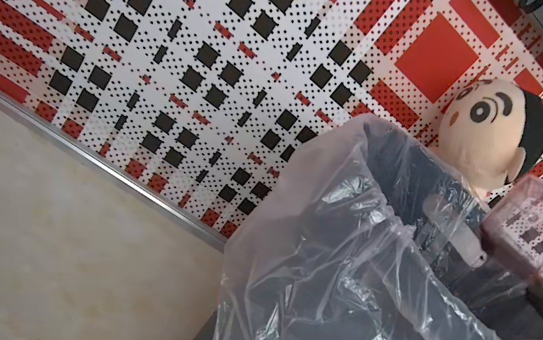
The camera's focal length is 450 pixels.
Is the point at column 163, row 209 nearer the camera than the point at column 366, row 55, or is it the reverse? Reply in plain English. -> The point at column 366, row 55, it seems.
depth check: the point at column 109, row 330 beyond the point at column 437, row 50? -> no
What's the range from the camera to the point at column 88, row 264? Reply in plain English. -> The camera is 47.4 cm from the point at column 88, row 264.
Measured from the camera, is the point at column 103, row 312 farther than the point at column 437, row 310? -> yes
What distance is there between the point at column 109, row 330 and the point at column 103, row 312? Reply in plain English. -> That's roughly 1.9 cm.
